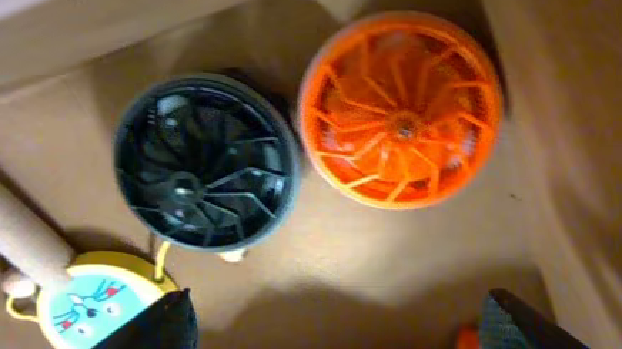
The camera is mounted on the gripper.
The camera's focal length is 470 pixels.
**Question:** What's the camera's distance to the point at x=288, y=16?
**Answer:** Depth: 13.7 centimetres.

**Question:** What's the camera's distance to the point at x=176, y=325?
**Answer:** Depth: 8.9 centimetres.

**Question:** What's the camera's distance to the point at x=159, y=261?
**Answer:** Depth: 17.0 centimetres.

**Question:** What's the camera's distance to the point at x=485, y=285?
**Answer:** Depth: 16.0 centimetres.

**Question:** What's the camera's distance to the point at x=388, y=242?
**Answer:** Depth: 15.9 centimetres.

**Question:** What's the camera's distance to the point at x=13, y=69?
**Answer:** Depth: 15.2 centimetres.

